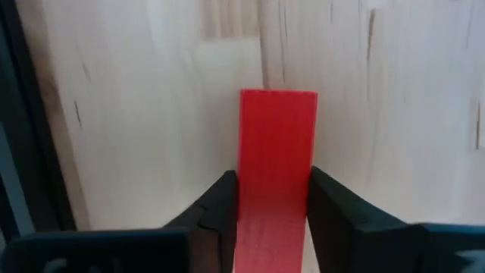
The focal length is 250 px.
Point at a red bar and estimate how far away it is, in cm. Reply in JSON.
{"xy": [276, 114], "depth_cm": 9.1}
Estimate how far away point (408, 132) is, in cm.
10.2
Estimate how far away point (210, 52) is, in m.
0.096
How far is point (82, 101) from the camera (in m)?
0.100
